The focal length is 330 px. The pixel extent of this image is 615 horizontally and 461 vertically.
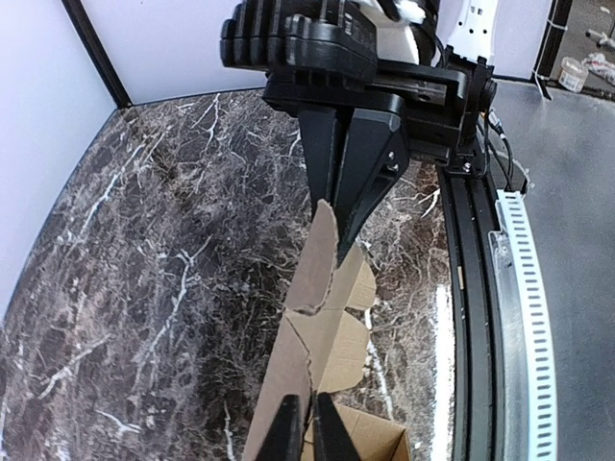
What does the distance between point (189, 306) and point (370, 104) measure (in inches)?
13.25

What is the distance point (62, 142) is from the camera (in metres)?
0.582

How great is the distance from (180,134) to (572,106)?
2.674ft

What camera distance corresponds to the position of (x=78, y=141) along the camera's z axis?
0.628 m

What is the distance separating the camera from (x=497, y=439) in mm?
250

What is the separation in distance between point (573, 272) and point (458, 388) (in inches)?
8.84

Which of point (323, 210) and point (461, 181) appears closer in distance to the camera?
point (323, 210)

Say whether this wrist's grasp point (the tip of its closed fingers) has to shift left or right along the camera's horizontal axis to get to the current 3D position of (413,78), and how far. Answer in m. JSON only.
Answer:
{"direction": "right", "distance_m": 0.049}

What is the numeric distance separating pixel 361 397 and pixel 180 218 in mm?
345

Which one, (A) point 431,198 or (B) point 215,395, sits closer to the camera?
(B) point 215,395

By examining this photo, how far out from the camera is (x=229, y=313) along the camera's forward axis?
1.231 feet

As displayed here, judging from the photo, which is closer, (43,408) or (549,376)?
(549,376)

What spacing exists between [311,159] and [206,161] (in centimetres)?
41.8

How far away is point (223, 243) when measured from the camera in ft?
1.415

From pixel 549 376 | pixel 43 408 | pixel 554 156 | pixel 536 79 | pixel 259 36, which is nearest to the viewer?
pixel 259 36

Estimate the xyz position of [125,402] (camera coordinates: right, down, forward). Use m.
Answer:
(-0.211, 0.207, 0.324)

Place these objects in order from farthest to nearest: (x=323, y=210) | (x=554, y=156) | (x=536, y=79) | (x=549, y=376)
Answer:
(x=536, y=79), (x=554, y=156), (x=549, y=376), (x=323, y=210)

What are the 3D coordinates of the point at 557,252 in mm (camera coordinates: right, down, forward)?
(344, 27, 345)

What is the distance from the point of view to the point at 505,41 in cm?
50.9

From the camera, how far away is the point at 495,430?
10.08 inches

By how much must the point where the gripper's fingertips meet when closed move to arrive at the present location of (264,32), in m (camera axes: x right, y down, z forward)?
(-0.011, -0.104, -0.021)

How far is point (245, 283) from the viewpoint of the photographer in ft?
1.294

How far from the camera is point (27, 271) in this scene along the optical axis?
1.506ft

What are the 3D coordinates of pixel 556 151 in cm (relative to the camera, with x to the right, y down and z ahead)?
(44.4, -13.9, 43.6)

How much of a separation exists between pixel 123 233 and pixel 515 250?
1.848ft

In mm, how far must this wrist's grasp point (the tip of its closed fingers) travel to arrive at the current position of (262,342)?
273

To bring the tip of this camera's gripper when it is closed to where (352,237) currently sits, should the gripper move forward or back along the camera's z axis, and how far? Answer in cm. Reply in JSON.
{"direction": "forward", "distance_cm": 7.5}
